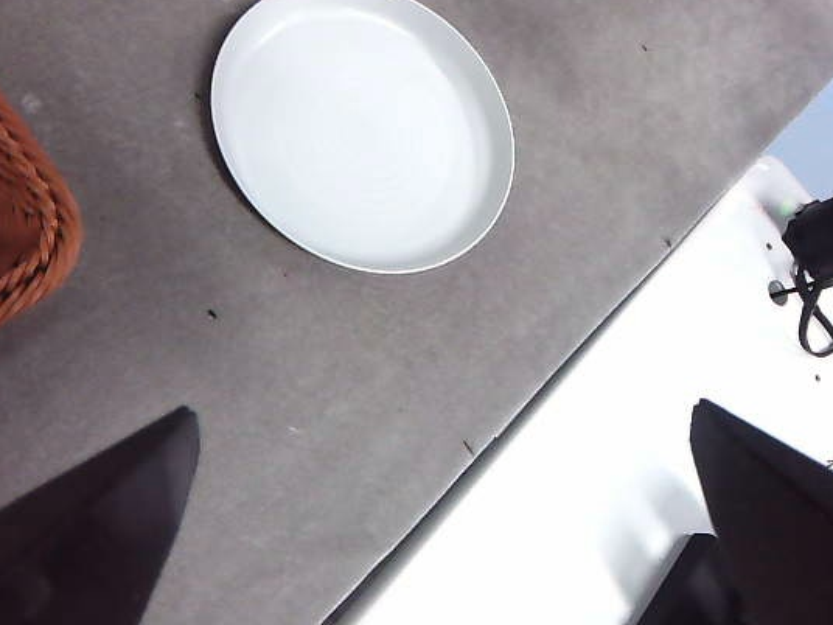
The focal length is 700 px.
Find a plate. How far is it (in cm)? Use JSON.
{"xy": [361, 112], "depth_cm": 43.0}
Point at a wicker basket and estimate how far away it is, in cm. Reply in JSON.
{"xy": [8, 216], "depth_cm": 29.6}
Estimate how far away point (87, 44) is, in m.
0.374
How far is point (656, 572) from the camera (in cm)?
42.9
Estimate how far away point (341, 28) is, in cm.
44.0
